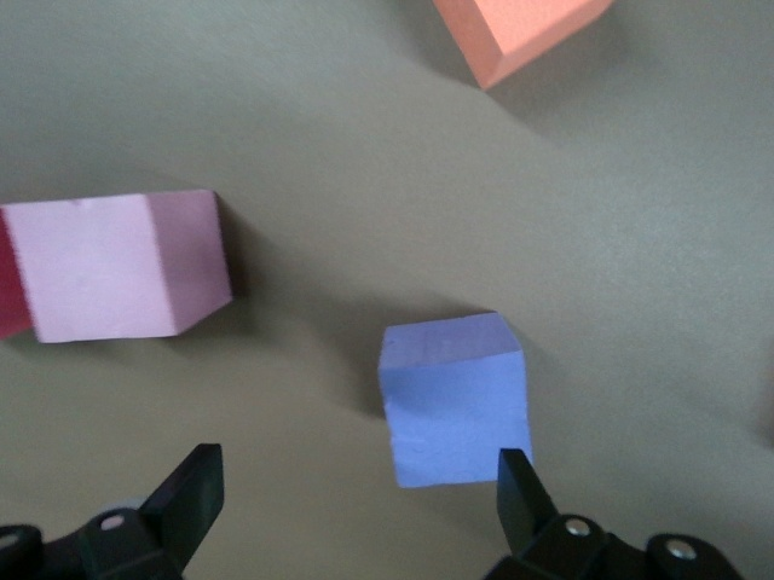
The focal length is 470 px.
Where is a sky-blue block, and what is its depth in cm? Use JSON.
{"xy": [452, 375], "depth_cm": 18.6}
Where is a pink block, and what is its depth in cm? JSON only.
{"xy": [119, 266], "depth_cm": 18.9}
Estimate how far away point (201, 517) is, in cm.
13.5
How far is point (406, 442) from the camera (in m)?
0.196
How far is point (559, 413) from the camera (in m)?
0.254
